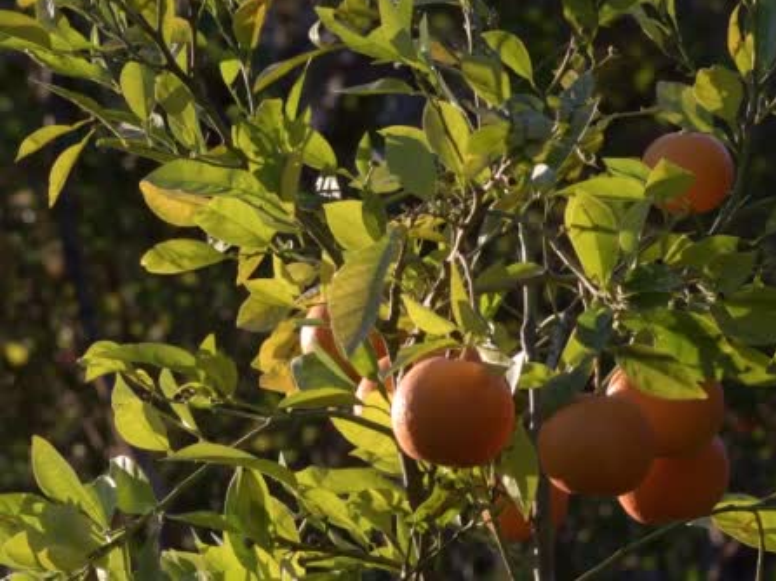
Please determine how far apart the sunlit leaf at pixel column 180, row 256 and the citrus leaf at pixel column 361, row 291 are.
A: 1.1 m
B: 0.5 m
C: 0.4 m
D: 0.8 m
C
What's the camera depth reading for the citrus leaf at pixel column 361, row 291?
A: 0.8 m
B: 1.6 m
B
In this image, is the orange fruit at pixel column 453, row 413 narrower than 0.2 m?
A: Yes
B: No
A
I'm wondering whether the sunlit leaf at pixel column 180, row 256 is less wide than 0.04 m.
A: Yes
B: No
A
